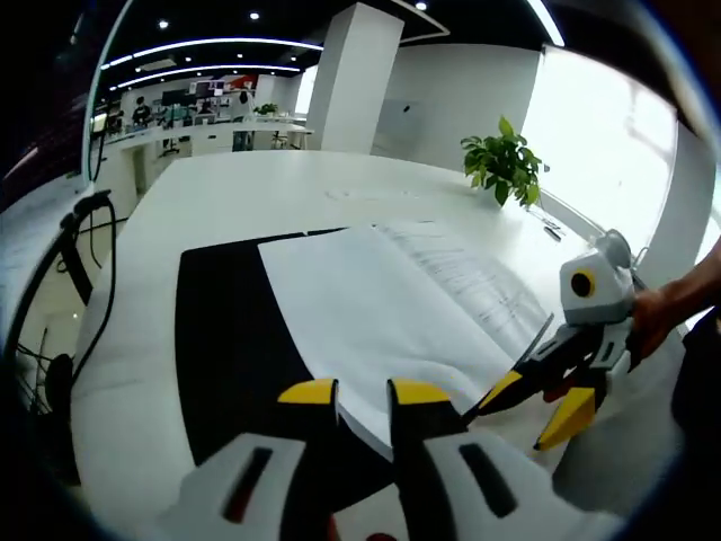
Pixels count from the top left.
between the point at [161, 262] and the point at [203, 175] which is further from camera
point at [203, 175]
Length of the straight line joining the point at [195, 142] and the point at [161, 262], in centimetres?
207.9
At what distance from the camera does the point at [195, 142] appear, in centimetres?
147.7
